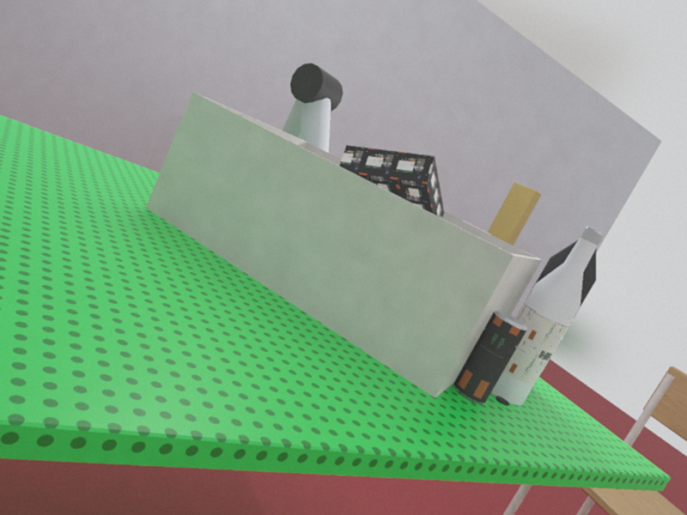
Input: In this photo, does the can at column 489, row 357 lie less than 60 centimetres from the point the shot was taken from?
Output: No.
Input: In this photo, does the bottle at column 546, row 320 lie less than 130 centimetres from the point the shot was taken from?
Output: Yes.
Input: In this photo, does the surface at column 144, row 183 lie less than 200 centimetres from the point the shot was taken from?
Output: Yes.
Input: In this photo, does the surface at column 104, row 389 lie less than 90 centimetres from the point the shot was taken from?
Output: Yes.
Input: In this photo, does the surface at column 228, row 128 lie less than 40 centimetres from the point the shot was taken from?
Output: No.
Input: In this photo, does the surface at column 316, row 141 lie less than 67 centimetres from the point the shot was taken from?
Output: No.
Input: Distance of the can at column 489, row 357 relative to the surface at column 143, row 193? Tell me briefly.
Output: roughly 71.0 centimetres
Input: Say which is nearer to the lens: the surface at column 143, row 193 or the surface at column 409, row 404. Tell me briefly.
Output: Closer: the surface at column 409, row 404
